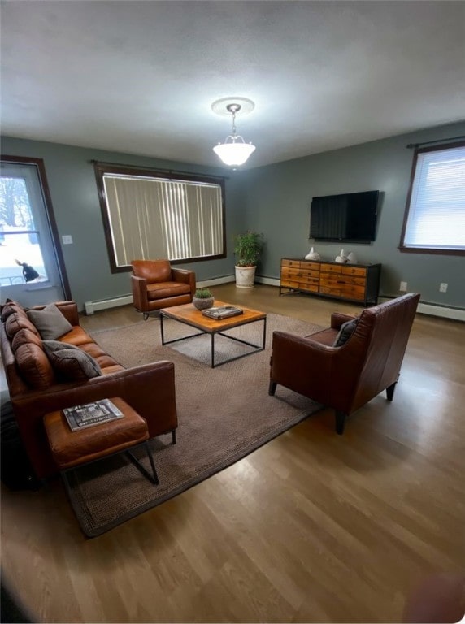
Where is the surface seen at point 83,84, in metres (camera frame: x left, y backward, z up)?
(1.24, -2.37, 1.89)

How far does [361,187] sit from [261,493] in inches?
186

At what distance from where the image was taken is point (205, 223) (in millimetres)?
6039

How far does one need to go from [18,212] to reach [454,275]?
608cm

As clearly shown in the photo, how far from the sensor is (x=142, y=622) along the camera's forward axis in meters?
1.01

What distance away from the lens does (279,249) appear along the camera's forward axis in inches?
241

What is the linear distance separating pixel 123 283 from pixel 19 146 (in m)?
2.31

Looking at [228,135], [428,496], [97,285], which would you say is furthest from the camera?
[97,285]

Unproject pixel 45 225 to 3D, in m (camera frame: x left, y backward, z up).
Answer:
(2.75, -4.17, 1.27)

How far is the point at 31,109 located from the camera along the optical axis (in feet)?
9.34

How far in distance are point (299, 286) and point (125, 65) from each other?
4061 mm

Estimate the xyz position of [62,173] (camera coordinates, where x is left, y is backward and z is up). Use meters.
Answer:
(2.48, -4.15, 2.02)

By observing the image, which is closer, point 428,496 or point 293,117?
point 428,496

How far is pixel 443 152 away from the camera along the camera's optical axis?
3750 millimetres

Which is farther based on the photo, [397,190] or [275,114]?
[397,190]

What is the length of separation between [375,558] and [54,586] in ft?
4.28

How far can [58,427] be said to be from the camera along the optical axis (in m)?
1.30

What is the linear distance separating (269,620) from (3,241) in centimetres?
480

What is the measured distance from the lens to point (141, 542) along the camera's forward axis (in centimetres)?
127

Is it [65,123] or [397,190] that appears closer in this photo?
[65,123]

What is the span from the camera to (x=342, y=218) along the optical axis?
16.0 ft

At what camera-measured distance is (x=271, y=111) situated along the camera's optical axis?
3002 millimetres

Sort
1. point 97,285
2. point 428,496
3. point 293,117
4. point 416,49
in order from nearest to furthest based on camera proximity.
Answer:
point 428,496, point 416,49, point 293,117, point 97,285
